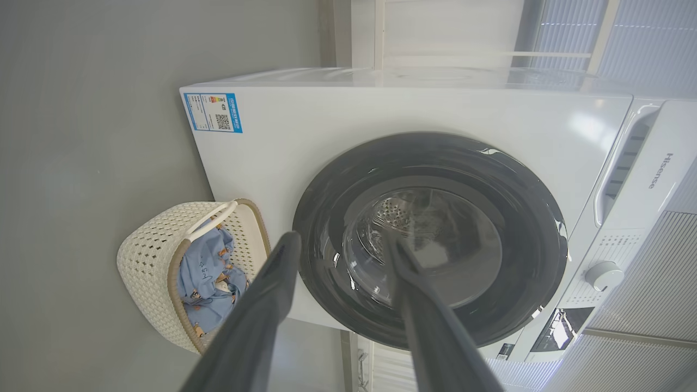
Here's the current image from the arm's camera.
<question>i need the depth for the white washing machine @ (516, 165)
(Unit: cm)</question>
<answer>36.1 centimeters</answer>
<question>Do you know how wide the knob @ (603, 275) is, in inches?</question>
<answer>2.0 inches</answer>
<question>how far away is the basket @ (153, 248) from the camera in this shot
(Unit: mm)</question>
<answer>386 millimeters</answer>
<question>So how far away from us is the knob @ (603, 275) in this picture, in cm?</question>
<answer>43.7 centimeters</answer>
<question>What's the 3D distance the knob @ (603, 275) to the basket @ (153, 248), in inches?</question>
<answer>28.2 inches</answer>
